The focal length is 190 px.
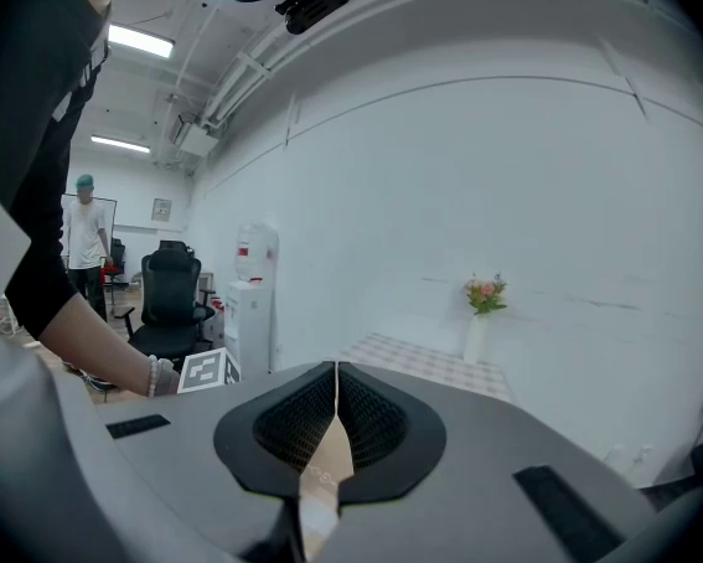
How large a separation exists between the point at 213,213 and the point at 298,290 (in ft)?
7.463

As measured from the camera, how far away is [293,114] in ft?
4.341

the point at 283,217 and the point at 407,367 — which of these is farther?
the point at 283,217

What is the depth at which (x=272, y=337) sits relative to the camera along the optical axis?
1.464 meters

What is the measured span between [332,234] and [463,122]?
927 millimetres

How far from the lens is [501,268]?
0.634 meters

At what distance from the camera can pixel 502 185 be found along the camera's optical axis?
0.601m

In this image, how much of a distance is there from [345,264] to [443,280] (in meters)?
0.527

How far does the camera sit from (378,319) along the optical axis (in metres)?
0.946

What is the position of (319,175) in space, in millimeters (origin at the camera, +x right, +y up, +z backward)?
(-216, 726, -1151)

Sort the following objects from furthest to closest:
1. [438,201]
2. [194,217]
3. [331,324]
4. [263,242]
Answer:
[194,217] > [263,242] > [331,324] > [438,201]

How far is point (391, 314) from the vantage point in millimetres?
909

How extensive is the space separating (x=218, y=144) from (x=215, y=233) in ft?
6.410

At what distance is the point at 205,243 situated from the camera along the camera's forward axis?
8.260 feet

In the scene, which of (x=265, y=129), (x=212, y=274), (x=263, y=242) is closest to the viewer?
(x=263, y=242)

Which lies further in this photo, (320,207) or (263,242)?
(263,242)

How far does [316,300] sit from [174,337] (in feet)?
3.874

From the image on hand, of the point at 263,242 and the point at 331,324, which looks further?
the point at 263,242

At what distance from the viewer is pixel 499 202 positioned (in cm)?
61.9

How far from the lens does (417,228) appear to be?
32.40 inches

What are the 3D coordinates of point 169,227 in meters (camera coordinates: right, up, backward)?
(-4.144, 1.180, -3.065)

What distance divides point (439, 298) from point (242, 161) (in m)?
2.564

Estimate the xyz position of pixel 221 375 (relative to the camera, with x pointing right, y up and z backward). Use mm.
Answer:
(-153, -114, -183)
